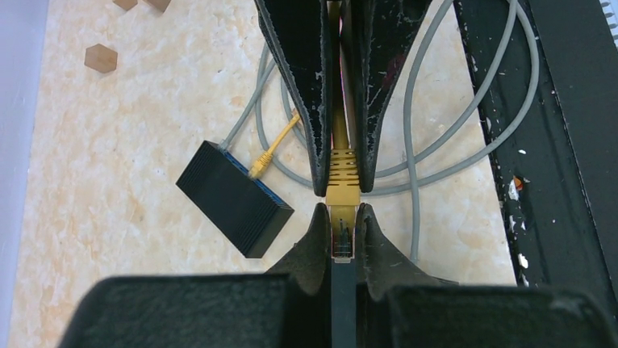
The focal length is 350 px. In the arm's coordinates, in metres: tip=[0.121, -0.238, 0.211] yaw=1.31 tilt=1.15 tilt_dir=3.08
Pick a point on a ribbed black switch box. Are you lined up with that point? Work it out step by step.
Ribbed black switch box: at (238, 203)
Spot straight below the gripper: (431, 234)
Offset right in the picture: about -0.200 m
Offset up in the picture: about 0.035 m
Picture right, in the arm's axes = (cos(yaw), sin(yaw)) = (cos(1.31), sin(1.31)) = (0.258, 0.966)
Picture up, in the arm's axes = (-sin(yaw), cos(yaw)) = (-0.966, 0.258)
Move = offset right * picture right + offset up * picture up = -0.200 * (0.258, 0.966) + 0.035 * (-0.966, 0.258) = (-0.085, -0.184) m
Goal = tip + move = (0.121, -0.238) + (-0.085, -0.184) = (0.036, -0.422) m
Length of the move = sqrt((-0.085)^2 + (-0.184)^2) = 0.203 m
Lined up (within 0.02 m)? 0.203 >= 0.02, so no
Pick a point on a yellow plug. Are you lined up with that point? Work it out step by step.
Yellow plug: at (262, 163)
Spot straight below the gripper: (431, 234)
Offset right in the picture: about -0.178 m
Offset up in the picture: about 0.080 m
Picture right, in the arm's axes = (cos(yaw), sin(yaw)) = (cos(1.31), sin(1.31)) = (0.258, 0.966)
Picture up, in the arm's axes = (-sin(yaw), cos(yaw)) = (-0.966, 0.258)
Move = offset right * picture right + offset up * picture up = -0.178 * (0.258, 0.966) + 0.080 * (-0.966, 0.258) = (-0.123, -0.151) m
Goal = tip + move = (0.121, -0.238) + (-0.123, -0.151) = (-0.002, -0.389) m
Length of the move = sqrt((-0.123)^2 + (-0.151)^2) = 0.195 m
Lined up (within 0.02 m)? 0.195 >= 0.02, so no
